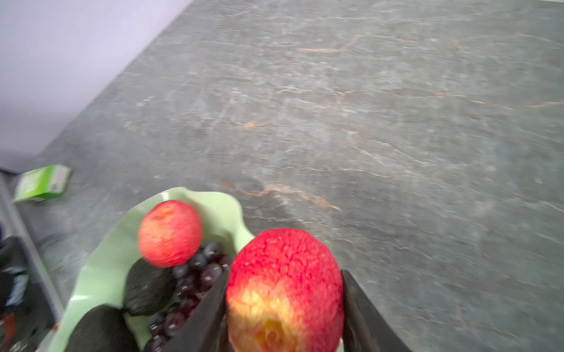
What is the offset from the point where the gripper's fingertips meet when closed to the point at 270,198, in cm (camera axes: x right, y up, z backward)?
(-1.6, 1.5, -16.9)

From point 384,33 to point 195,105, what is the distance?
1.158 feet

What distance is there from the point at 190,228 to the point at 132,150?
270 millimetres

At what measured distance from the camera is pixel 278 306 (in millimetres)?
66

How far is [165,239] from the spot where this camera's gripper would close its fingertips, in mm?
133

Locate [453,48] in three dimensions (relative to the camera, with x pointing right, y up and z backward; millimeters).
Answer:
(247, 165, -288)

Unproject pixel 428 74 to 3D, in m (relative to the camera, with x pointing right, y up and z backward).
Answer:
(0.205, 0.126, -0.281)

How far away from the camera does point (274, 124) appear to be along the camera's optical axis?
12.22 inches

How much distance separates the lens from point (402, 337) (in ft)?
0.588

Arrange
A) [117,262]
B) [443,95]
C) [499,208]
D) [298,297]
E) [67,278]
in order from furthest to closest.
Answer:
1. [67,278]
2. [443,95]
3. [117,262]
4. [499,208]
5. [298,297]

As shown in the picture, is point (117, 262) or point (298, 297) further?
point (117, 262)

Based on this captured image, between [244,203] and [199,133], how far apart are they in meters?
0.155

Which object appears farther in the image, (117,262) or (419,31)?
(419,31)

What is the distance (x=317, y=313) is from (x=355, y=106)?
273mm

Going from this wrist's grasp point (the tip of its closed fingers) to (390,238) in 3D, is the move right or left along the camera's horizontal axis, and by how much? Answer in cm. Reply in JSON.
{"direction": "right", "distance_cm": 11.5}

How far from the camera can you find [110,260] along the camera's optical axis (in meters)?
0.223

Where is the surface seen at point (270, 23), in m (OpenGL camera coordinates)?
(-0.029, 0.290, -0.419)

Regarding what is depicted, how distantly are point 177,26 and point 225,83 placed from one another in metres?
0.286

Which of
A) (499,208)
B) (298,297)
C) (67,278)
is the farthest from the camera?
(67,278)

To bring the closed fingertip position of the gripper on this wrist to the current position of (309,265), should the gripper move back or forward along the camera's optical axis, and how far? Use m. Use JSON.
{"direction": "back", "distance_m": 0.020}

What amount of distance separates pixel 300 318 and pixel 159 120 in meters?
0.421

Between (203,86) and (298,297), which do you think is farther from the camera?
(203,86)

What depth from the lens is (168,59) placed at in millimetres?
458

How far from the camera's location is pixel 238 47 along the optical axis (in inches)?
16.18

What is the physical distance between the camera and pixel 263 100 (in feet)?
1.101

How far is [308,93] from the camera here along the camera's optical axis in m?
0.318

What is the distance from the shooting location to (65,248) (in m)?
0.311
